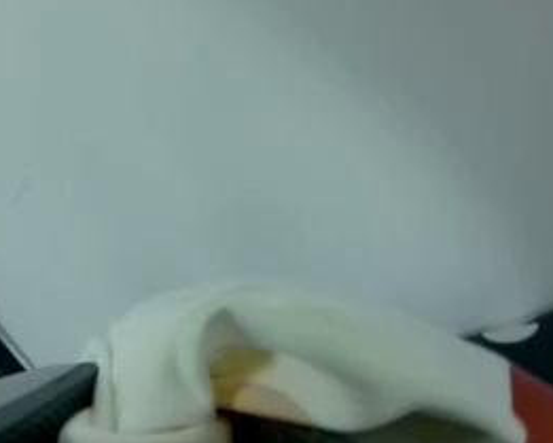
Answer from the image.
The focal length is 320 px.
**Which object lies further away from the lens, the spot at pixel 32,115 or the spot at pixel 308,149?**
spot at pixel 32,115

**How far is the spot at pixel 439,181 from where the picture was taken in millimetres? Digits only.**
197

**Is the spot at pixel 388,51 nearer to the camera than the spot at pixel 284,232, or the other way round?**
spot at pixel 388,51

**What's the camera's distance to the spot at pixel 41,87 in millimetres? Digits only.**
220

